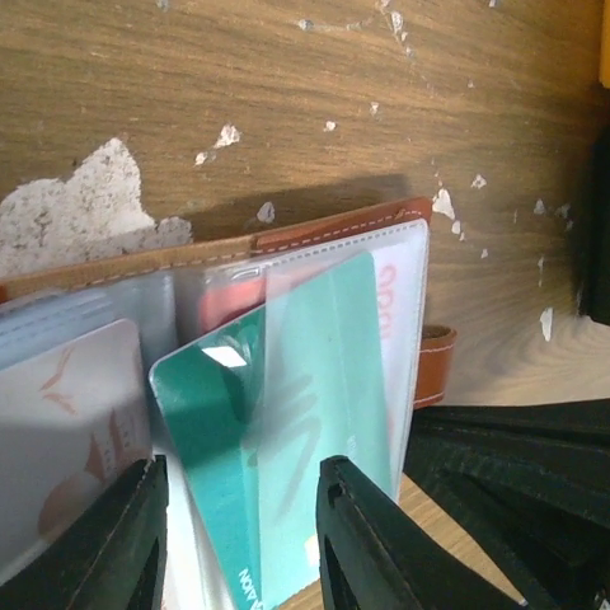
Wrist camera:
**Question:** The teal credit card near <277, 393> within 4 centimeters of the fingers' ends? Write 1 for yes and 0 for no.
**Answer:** 1

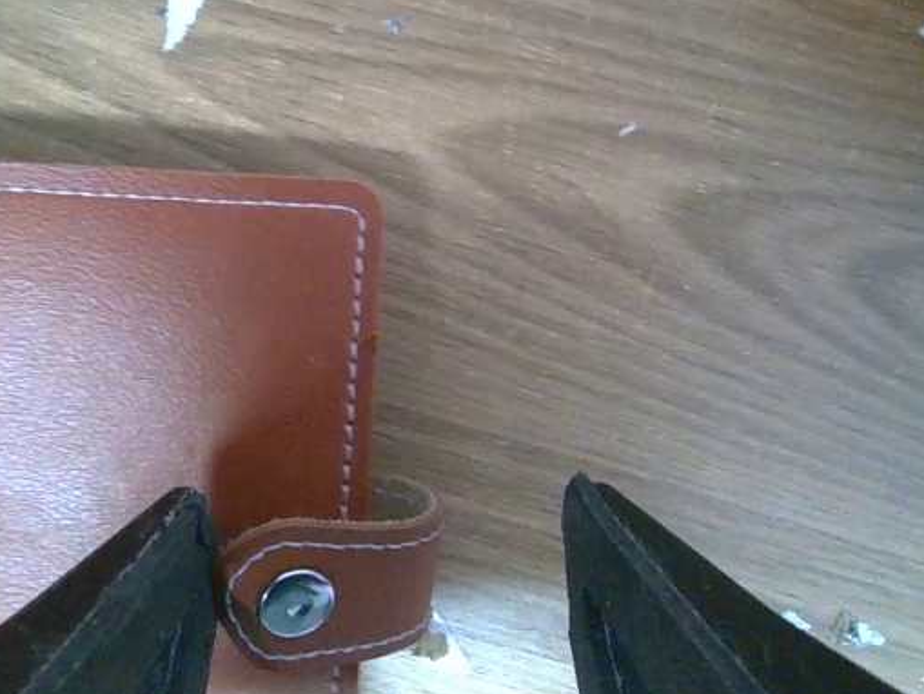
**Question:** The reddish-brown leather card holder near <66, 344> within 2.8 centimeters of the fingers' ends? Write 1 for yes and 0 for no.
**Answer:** 0

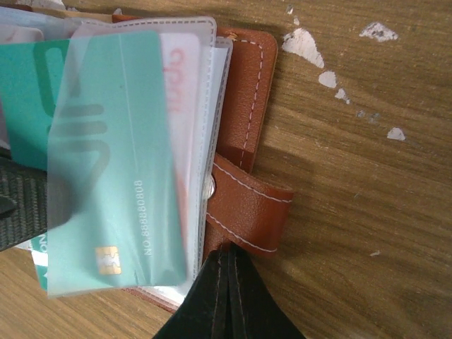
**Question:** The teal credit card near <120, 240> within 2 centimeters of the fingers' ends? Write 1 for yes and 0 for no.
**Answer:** 0

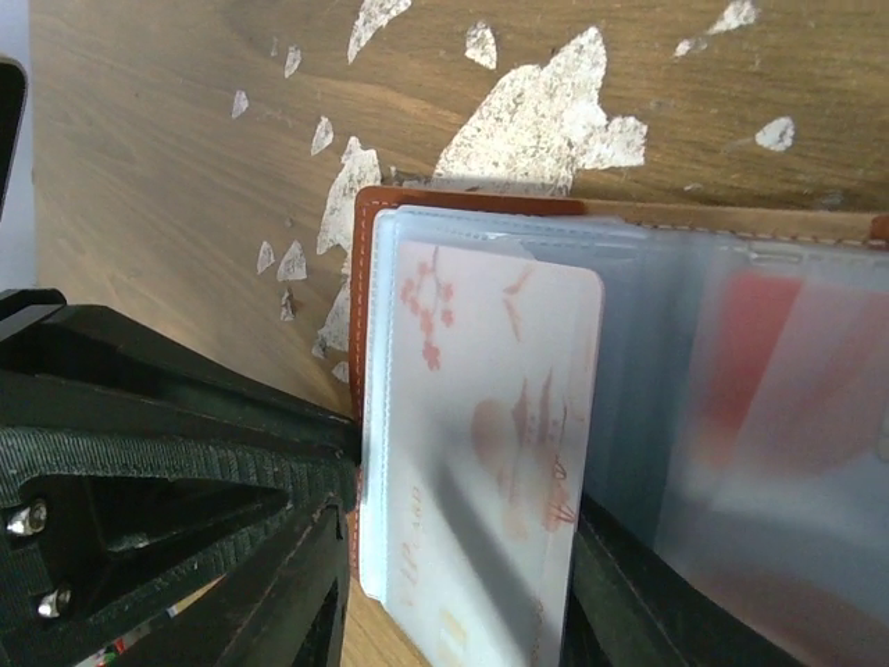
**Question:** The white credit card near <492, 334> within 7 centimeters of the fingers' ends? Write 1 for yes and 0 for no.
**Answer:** 1

